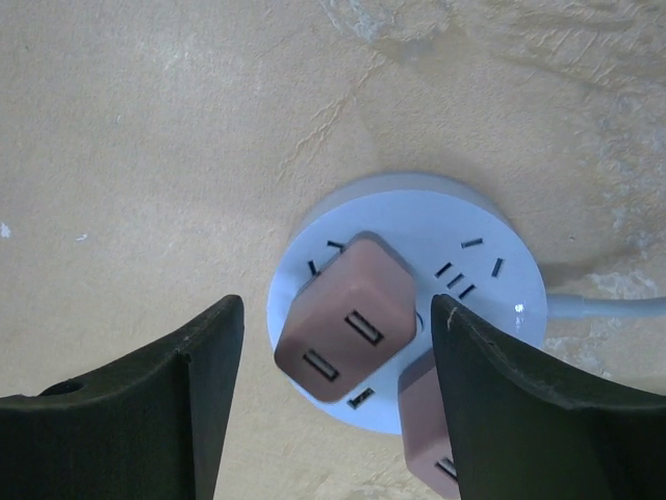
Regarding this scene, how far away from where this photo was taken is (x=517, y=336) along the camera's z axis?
0.172 metres

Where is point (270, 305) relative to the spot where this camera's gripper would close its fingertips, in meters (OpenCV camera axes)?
(-0.026, 0.004, 0.028)

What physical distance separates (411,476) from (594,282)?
0.454 ft

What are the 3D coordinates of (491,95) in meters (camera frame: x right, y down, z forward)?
(0.060, -0.058, 0.170)

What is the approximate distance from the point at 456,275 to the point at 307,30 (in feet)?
0.348

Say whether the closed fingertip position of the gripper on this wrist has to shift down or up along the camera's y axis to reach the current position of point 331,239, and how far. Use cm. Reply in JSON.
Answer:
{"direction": "up", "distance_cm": 2.2}

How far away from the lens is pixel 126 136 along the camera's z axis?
19.0 centimetres

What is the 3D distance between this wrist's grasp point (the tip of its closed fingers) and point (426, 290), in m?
0.038

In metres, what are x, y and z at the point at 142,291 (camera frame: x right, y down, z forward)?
(-0.090, 0.020, 0.215)

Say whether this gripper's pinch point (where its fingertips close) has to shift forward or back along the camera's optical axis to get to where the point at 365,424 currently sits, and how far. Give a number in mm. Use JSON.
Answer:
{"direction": "forward", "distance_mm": 43}

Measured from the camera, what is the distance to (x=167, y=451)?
0.084 meters

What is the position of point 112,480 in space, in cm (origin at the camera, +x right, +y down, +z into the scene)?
(-3.2, 3.4, 6.5)

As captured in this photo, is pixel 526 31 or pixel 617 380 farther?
pixel 617 380

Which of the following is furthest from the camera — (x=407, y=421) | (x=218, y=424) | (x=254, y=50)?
(x=254, y=50)

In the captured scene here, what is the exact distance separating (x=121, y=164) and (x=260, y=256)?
7.1 centimetres

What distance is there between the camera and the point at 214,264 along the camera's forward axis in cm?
20.6

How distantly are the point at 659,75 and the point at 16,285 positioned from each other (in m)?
0.292

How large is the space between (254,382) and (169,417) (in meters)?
0.149

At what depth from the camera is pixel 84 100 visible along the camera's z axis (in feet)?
0.610

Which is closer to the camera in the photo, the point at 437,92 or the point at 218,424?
the point at 218,424

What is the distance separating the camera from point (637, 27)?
0.158 metres

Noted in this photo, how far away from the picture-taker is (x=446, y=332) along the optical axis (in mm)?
124

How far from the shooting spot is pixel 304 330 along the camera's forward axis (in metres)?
0.130

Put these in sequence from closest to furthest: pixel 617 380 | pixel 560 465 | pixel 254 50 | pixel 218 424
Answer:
1. pixel 560 465
2. pixel 218 424
3. pixel 254 50
4. pixel 617 380

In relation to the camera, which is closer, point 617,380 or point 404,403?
point 404,403

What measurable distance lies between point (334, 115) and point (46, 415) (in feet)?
0.494

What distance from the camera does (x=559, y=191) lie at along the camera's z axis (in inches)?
7.09
